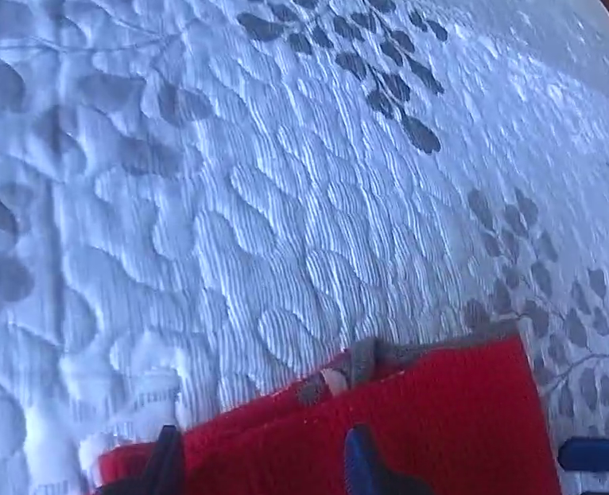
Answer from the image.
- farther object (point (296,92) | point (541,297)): Point (541,297).
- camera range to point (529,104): 0.39 meters.
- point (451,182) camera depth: 0.29 meters.
